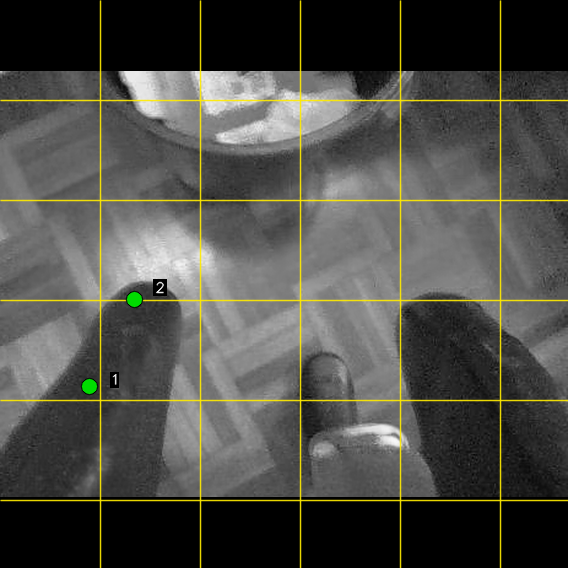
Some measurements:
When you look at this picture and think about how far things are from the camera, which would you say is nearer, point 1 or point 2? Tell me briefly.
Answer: point 1
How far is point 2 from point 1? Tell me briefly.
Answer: Approximately 2.7 centimetres.
